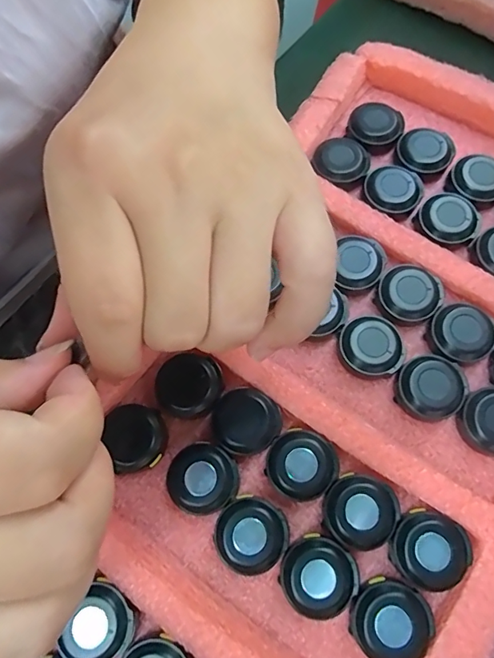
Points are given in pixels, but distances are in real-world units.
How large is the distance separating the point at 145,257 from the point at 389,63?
0.227 metres

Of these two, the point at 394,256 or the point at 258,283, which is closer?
the point at 258,283

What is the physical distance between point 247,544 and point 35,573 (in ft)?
0.338

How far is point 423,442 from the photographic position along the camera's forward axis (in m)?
0.208

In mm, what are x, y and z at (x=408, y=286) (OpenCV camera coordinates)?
(79, -21, 222)

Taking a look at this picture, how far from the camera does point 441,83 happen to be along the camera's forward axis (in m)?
0.256

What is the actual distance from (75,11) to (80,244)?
136 mm

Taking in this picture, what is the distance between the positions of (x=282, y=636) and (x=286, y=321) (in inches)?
5.33

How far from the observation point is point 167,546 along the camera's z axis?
196mm

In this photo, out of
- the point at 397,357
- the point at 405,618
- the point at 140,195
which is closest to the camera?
the point at 140,195

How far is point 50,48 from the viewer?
0.188 meters

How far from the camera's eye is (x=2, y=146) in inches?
7.80

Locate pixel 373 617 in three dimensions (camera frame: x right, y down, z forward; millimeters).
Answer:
(49, 112, 176)

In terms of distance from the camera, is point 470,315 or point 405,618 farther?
point 470,315

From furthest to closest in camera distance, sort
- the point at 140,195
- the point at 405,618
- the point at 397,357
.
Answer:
the point at 397,357 → the point at 405,618 → the point at 140,195

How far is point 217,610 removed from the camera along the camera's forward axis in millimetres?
183

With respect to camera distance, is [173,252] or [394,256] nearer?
[173,252]

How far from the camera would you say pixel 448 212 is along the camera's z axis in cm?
23.2

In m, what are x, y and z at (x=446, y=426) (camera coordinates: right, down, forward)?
(0.092, 0.045, 0.209)

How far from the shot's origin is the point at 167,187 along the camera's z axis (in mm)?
117

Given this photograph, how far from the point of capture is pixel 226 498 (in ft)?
0.654

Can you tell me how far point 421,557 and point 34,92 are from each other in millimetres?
250

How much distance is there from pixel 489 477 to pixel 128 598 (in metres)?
0.162
